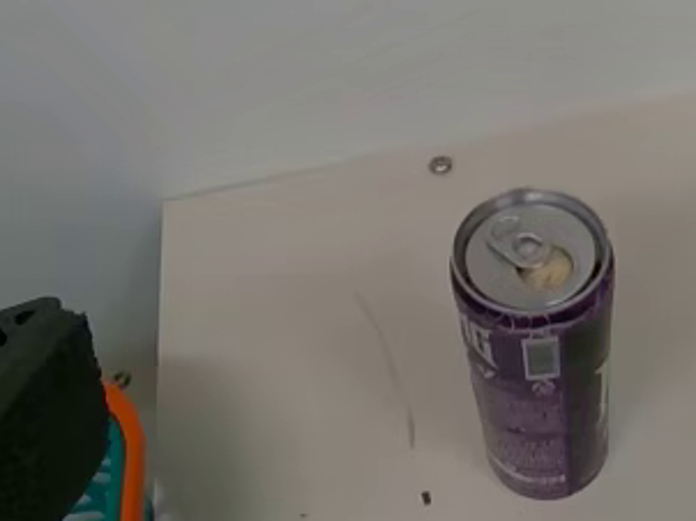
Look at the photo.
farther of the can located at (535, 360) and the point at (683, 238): The point at (683, 238)
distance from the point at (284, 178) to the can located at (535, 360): 28.1 cm
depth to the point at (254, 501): 43.5 cm
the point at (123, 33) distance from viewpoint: 46.9 cm
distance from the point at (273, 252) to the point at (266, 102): 8.4 cm
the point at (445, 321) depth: 46.9 cm
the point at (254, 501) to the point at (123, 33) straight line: 23.9 cm
